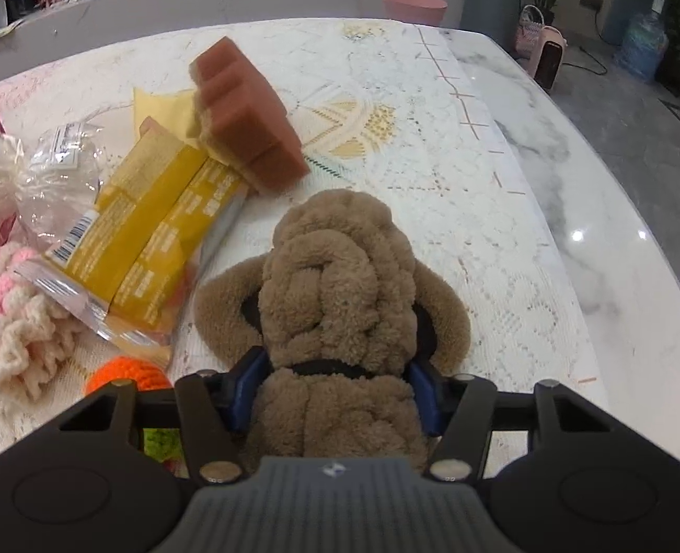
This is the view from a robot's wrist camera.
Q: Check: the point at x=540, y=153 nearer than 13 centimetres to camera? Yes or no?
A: no
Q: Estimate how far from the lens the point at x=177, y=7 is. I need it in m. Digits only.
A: 1.229
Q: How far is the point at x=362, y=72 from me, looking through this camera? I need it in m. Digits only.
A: 0.352
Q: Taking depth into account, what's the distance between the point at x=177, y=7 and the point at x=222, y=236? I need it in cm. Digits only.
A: 159.1
